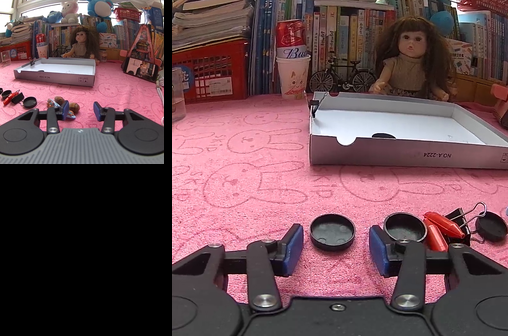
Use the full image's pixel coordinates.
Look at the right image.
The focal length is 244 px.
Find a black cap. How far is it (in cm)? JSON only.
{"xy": [332, 231], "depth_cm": 17.7}
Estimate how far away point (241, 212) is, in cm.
19.2
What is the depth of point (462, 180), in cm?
25.8
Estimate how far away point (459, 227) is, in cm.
16.9
